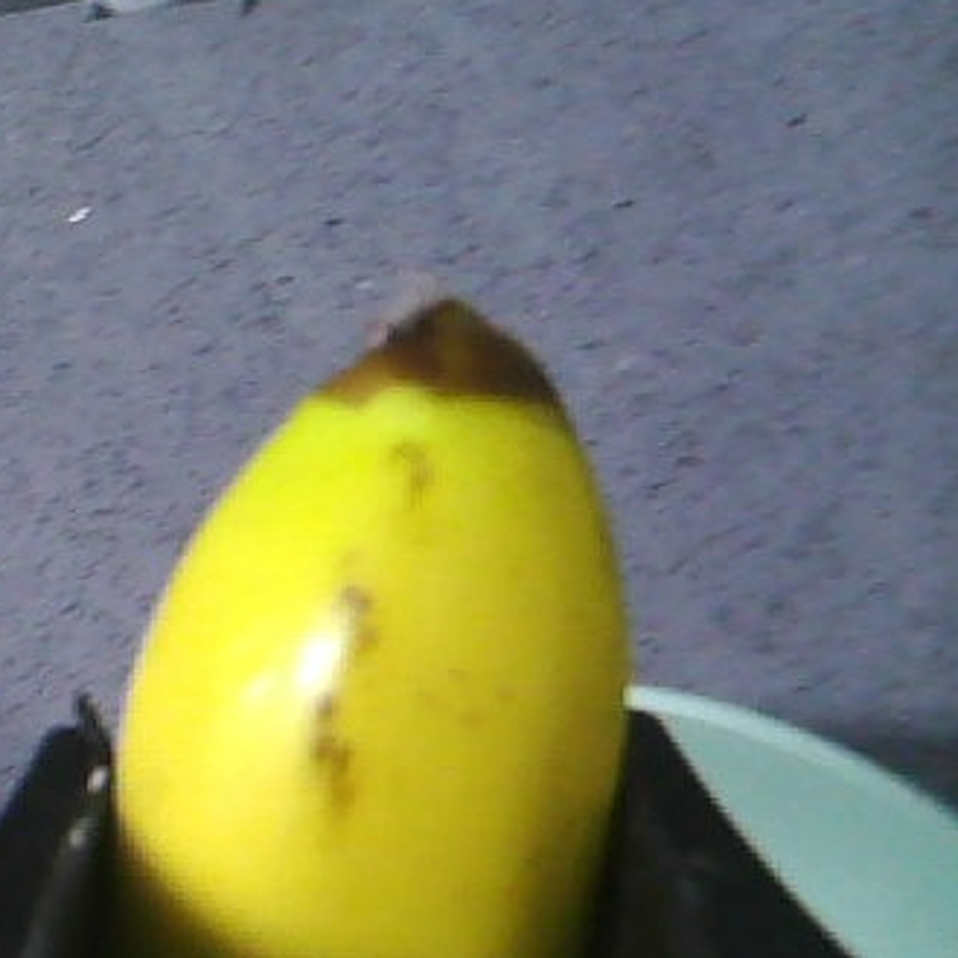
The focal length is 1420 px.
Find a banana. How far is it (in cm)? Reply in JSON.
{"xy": [374, 732], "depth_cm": 8.5}
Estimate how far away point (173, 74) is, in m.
0.52
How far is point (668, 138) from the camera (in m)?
0.41
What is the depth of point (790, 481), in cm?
33.6
